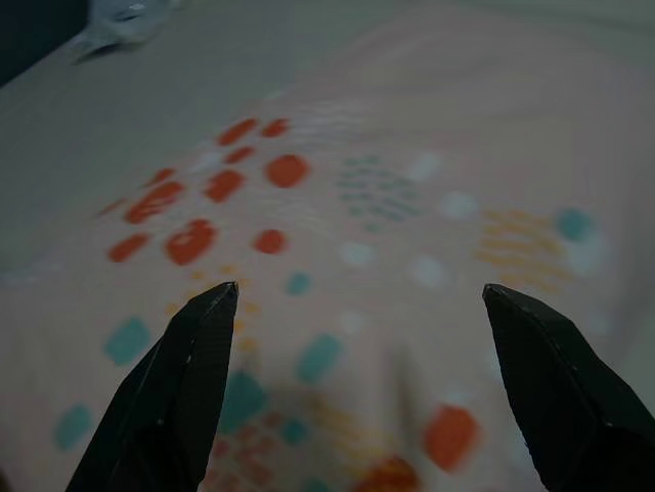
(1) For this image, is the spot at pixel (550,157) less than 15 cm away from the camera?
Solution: no
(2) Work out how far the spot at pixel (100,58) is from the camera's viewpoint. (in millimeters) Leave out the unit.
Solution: 832
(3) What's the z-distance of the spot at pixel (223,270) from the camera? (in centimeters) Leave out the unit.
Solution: 26.0
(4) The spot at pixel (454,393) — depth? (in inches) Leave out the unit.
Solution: 8.7
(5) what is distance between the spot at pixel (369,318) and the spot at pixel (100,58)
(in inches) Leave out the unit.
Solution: 33.9
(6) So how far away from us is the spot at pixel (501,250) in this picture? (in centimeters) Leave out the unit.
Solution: 25.9
